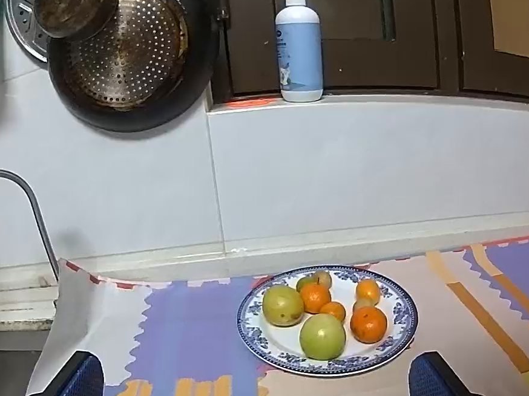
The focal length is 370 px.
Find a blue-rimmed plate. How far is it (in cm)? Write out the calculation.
Position in the image: (275, 344)
Edges: (238, 321), (417, 321)
Size in pixels = 417 - 238 = 179 px
True size ≈ 21.5 cm
Distance from the camera = focal length * true size / size in pixels = 370 * 21.5 / 179 = 44.4 cm
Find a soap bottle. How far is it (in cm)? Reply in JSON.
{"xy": [298, 25], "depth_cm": 41.5}
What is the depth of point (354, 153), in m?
0.49
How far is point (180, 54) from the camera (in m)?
0.38
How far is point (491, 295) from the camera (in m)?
0.44
